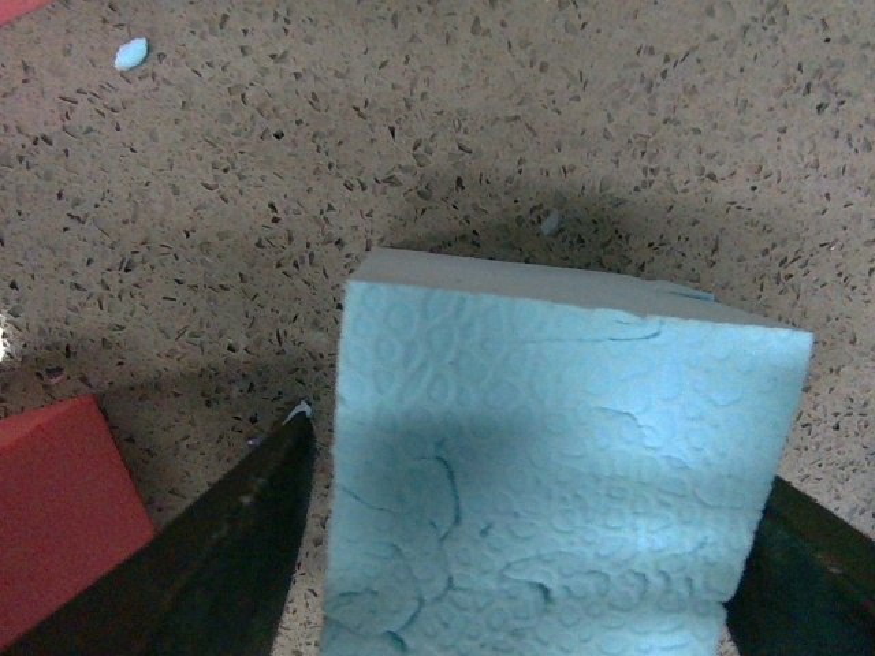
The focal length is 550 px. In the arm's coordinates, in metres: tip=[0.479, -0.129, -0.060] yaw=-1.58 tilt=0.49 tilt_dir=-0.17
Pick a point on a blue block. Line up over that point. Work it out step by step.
Blue block: pixel (561, 438)
Going straight down, the gripper lands at: (491, 434)
Error right in the picture ≈ 0.002 m
Error up in the picture ≈ 0.007 m
Picture right, in the arm's axes = (cos(yaw), sin(yaw)) = (cos(-1.58), sin(-1.58)) = (-0.009, -1.000)
Picture up, in the arm's axes = (-sin(yaw), cos(yaw)) = (1.000, -0.009)
Move = error right · picture right + error up · picture up = 0.002 · (-0.009, -1.000) + 0.007 · (1.000, -0.009) = (0.007, -0.002) m
New position = tip + move = (0.479, -0.129) + (0.007, -0.002) = (0.486, -0.131) m
Distance to move = √(0.007² + (-0.002)²) = 0.007 m
Lined up to begin with (within 0.02 m)? 0.007 < 0.02, so yes
